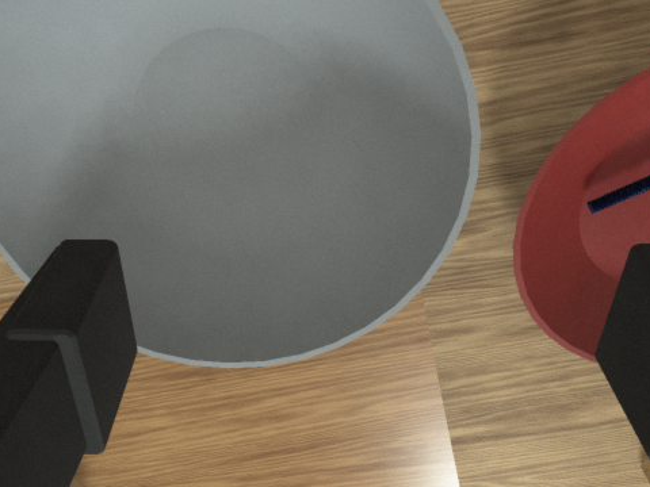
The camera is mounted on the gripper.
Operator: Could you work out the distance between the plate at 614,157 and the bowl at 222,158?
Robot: That's roughly 16.0 centimetres.
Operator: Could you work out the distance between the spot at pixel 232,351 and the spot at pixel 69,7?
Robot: That's roughly 14.2 centimetres.
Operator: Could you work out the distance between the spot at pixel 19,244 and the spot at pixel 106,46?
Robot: That's roughly 8.0 centimetres.
